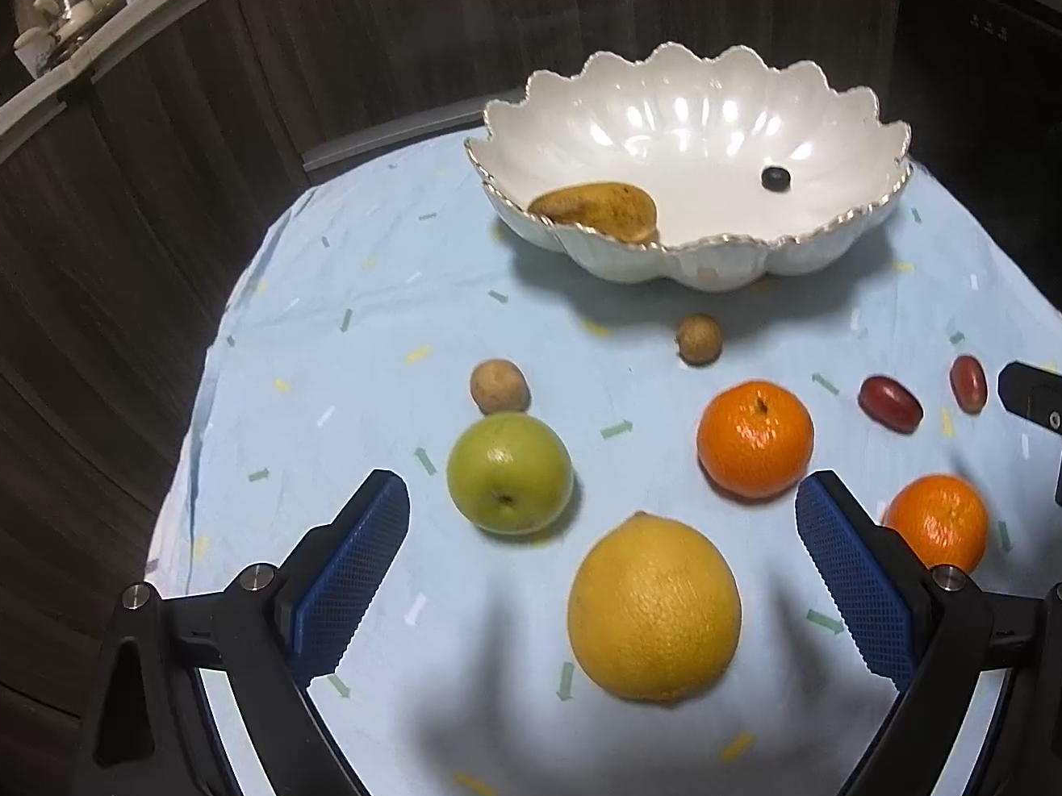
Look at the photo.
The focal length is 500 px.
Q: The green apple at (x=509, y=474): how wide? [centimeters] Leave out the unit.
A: 4.7
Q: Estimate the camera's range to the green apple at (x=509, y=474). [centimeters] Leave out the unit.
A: 16.6
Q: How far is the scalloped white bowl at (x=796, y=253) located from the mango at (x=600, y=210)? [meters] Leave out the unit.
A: 0.104
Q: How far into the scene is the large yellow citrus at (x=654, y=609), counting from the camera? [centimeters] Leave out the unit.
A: 12.0
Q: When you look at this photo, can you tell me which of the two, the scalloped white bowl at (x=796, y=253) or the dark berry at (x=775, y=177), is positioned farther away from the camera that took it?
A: dark berry
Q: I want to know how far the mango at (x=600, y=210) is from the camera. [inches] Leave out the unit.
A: 10.1
